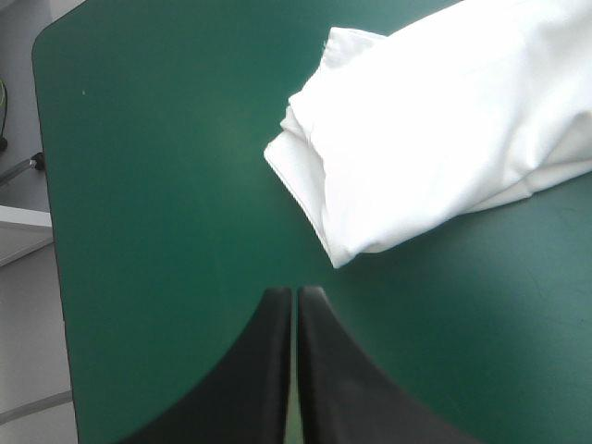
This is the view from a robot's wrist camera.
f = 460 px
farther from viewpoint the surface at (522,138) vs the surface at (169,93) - The surface at (169,93).
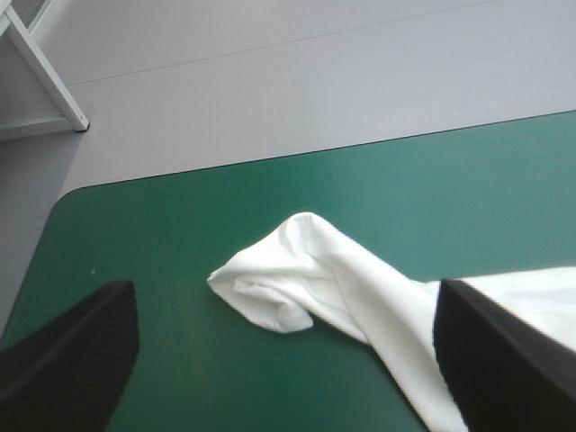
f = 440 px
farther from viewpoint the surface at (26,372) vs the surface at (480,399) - The surface at (480,399).
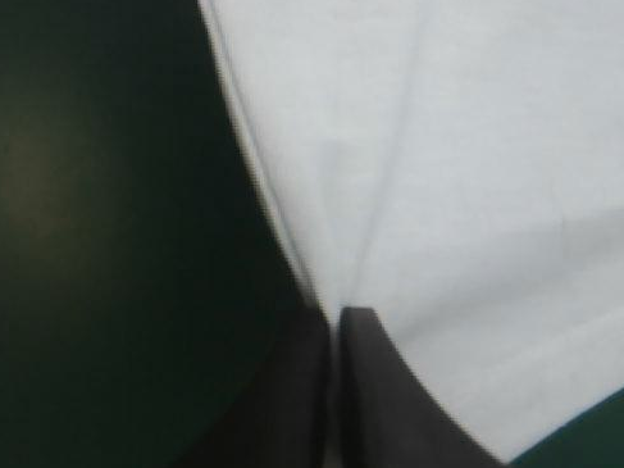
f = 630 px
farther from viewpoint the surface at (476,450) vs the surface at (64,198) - The surface at (64,198).
